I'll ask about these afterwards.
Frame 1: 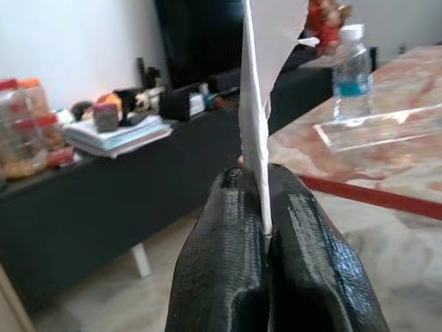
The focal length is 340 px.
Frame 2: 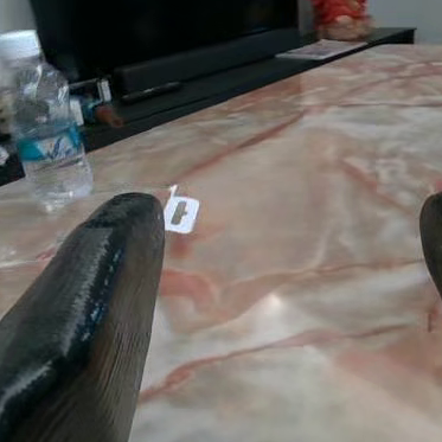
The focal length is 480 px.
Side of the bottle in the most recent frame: left.
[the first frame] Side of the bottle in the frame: right.
